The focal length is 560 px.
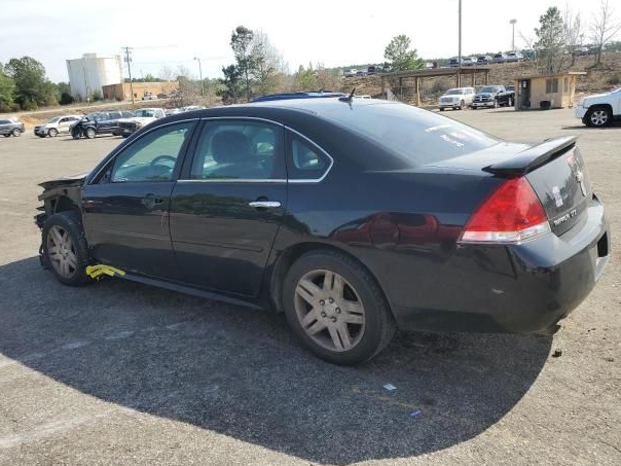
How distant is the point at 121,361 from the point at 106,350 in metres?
0.26

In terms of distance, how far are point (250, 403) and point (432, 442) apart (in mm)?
1026

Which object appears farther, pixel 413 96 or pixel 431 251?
pixel 413 96

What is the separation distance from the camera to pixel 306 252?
3.49m

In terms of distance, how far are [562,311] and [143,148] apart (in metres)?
3.35

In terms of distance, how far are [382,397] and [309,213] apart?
1.14 meters

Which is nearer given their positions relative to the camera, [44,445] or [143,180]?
[44,445]

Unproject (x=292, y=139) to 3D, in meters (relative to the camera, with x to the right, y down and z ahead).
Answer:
(-0.12, -0.60, 3.61)

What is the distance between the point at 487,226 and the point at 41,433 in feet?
8.48

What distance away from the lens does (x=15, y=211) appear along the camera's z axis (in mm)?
10097

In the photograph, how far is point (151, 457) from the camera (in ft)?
8.93

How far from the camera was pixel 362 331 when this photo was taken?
3.33 m

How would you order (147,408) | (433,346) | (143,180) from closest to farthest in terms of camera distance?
(147,408) < (433,346) < (143,180)

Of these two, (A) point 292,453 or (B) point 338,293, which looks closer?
(A) point 292,453

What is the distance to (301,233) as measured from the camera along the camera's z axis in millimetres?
3406

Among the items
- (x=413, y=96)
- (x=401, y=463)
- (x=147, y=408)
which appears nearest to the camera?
(x=401, y=463)

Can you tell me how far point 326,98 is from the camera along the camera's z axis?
4394mm

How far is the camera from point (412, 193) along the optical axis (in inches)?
120

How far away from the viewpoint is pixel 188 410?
310 cm

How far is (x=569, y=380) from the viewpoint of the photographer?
3.20 m

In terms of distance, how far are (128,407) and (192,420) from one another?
43 centimetres

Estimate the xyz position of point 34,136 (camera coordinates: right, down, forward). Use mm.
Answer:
(-22324, -7817, 45130)

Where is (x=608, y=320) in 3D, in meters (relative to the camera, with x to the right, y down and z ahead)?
(2.09, 0.61, 3.93)
